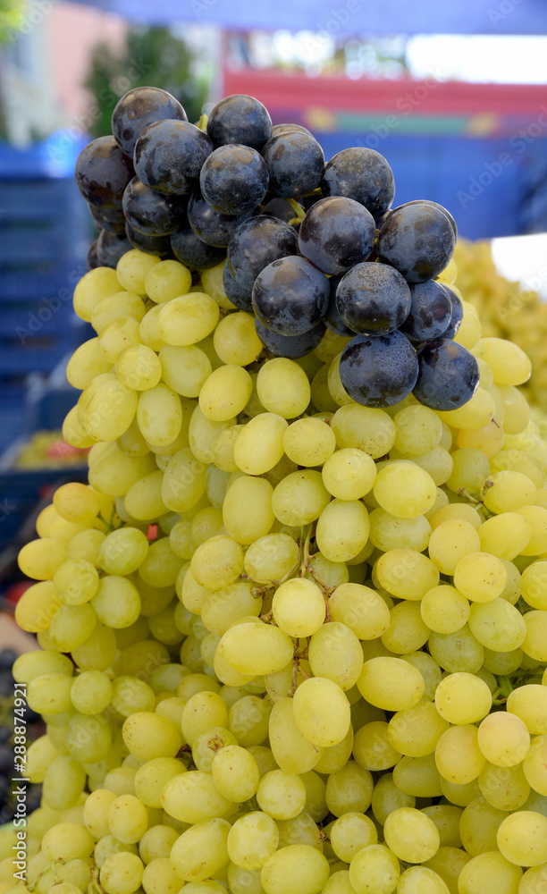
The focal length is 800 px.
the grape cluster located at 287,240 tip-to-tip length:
13.4 cm.
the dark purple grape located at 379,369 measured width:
2.1 cm.
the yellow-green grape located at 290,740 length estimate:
2.1 cm.
